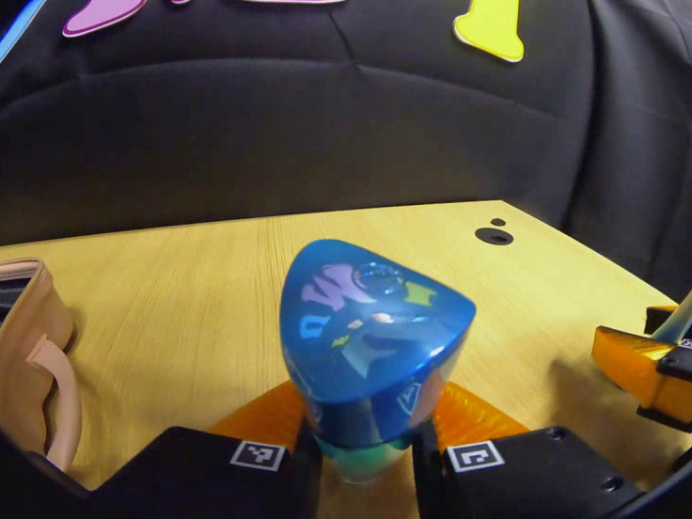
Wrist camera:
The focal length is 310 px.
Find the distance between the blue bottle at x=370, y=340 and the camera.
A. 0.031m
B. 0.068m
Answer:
B. 0.068m
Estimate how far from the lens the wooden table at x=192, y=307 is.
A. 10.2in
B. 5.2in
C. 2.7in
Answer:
A. 10.2in
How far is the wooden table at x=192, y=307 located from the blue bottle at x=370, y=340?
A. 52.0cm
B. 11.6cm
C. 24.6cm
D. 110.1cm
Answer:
C. 24.6cm
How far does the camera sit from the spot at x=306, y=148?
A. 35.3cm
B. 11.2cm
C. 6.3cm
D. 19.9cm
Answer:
A. 35.3cm
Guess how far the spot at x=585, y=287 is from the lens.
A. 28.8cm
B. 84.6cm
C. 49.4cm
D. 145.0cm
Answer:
A. 28.8cm
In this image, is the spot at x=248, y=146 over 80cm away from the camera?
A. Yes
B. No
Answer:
B. No
